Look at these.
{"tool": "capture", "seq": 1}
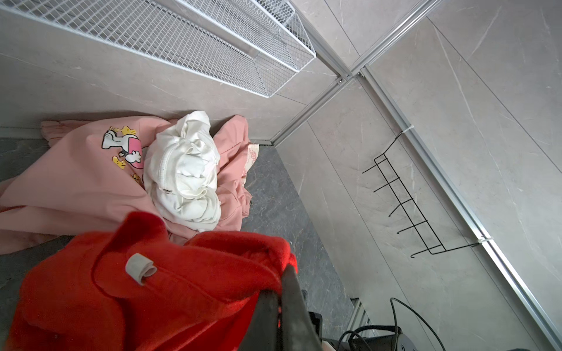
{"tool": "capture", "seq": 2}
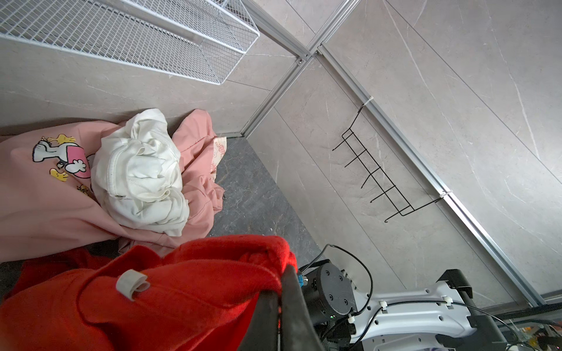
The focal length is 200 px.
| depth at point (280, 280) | 3.2 inches. |
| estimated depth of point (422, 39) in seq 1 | 24.9 inches. |
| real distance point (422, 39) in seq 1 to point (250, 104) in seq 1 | 23.1 inches. |
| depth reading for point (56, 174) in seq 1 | 11.2 inches. |
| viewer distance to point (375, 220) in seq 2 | 29.0 inches. |
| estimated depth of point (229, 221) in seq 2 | 23.3 inches. |
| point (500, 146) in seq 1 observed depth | 21.5 inches. |
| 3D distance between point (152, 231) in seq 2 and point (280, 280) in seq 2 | 15.7 inches. |
